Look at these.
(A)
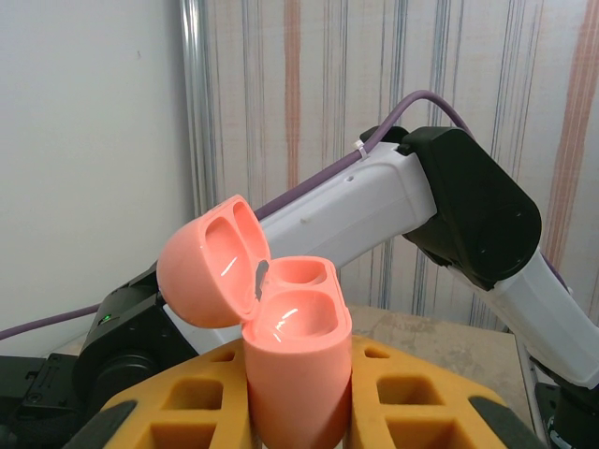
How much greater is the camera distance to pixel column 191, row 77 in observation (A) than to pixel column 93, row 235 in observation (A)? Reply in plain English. Pixel column 191, row 77 in observation (A) is farther from the camera than pixel column 93, row 235 in observation (A) by 4.9 inches.
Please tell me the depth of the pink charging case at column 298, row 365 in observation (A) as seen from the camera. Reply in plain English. The pink charging case at column 298, row 365 in observation (A) is at a depth of 2.5 inches.
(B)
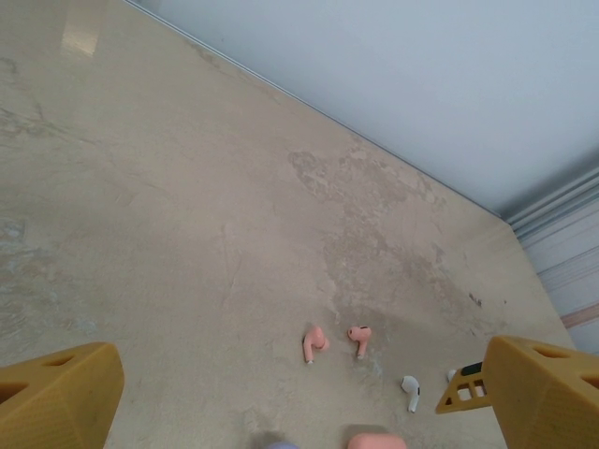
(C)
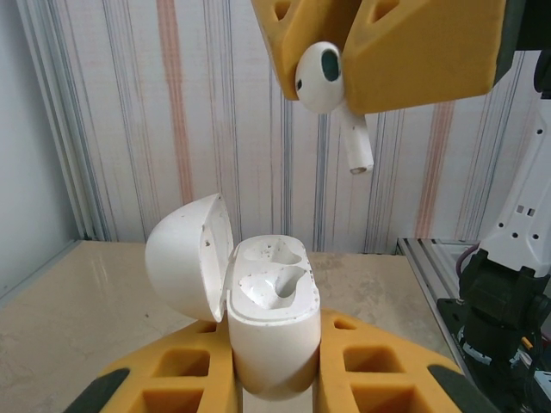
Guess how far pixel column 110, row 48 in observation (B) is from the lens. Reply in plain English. The distance between the lens and pixel column 110, row 48 in observation (B) is 15.2 inches.
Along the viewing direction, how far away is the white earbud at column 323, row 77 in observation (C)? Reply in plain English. The camera is separated from the white earbud at column 323, row 77 in observation (C) by 2.8 inches.
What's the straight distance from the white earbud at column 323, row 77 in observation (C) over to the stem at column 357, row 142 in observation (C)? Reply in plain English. The straight-line distance between the white earbud at column 323, row 77 in observation (C) and the stem at column 357, row 142 in observation (C) is 0.7 inches.
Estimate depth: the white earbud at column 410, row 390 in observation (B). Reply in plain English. The white earbud at column 410, row 390 in observation (B) sits 14.3 inches from the camera.
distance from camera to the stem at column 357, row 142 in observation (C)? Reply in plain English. The stem at column 357, row 142 in observation (C) has a depth from the camera of 3.2 inches.
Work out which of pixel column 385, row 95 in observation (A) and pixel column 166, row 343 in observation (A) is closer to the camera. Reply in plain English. Depth-wise, of pixel column 385, row 95 in observation (A) and pixel column 166, row 343 in observation (A), the nearer is pixel column 166, row 343 in observation (A).
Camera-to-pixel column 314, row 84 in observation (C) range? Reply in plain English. The camera depth at pixel column 314, row 84 in observation (C) is 2.9 inches.
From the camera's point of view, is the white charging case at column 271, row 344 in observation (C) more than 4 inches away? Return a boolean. false
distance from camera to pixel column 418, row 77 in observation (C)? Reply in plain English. Measured from the camera, pixel column 418, row 77 in observation (C) is 2.9 inches away.
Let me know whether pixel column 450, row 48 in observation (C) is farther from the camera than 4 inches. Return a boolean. false
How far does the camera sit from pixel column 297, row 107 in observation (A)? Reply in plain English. Looking through the camera, pixel column 297, row 107 in observation (A) is about 32.1 inches away.
